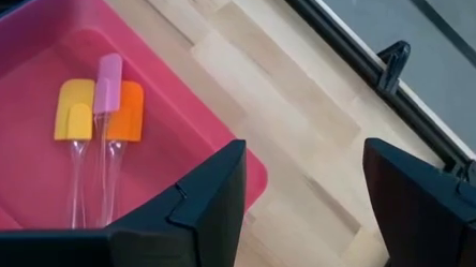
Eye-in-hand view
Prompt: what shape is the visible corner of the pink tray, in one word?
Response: rounded

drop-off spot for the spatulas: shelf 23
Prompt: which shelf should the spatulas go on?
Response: shelf 23

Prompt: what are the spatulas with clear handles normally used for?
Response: they're used for mixing food and scraping out bowls.

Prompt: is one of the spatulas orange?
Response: yes, one of the spatulas has an orange head.

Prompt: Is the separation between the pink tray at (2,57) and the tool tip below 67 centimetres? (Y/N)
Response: Y

